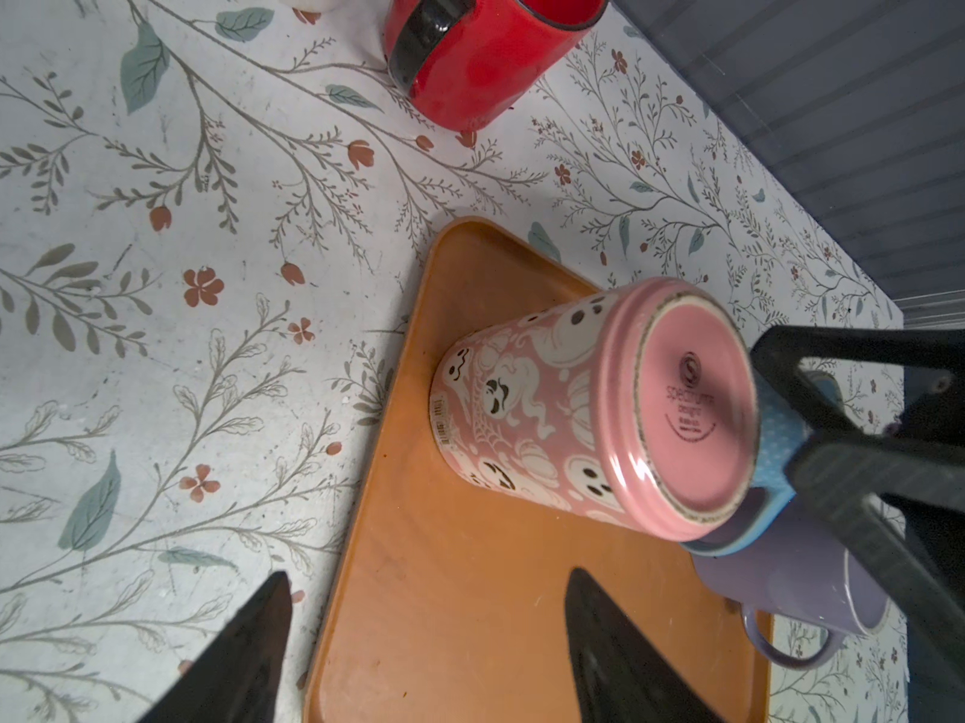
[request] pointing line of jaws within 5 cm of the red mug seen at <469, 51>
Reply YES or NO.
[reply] NO.
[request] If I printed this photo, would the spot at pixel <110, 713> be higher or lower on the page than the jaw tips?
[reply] The spot at pixel <110, 713> is lower in the photo.
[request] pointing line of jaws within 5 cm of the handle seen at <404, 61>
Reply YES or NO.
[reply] NO.
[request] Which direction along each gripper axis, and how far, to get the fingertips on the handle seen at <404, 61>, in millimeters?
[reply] The fingertips will meet the handle seen at <404, 61> after a gripper-frame move of 7 mm left, 117 mm up and 147 mm forward.
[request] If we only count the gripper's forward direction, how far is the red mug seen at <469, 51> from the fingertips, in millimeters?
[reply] Projected onto the approach axis, the distance from the fingertips to the red mug seen at <469, 51> comes to 170 mm.
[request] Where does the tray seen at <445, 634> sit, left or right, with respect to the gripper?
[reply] In this image, the tray seen at <445, 634> sits on the gripper's right.
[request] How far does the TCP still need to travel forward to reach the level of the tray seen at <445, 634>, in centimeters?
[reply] The remaining forward travel before the fingers are even with the tray seen at <445, 634> is 7.0 cm.
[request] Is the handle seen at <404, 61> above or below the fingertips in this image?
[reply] The handle seen at <404, 61> appears above the fingertips in the image.
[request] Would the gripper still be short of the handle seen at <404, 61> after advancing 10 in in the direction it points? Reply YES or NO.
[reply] NO.
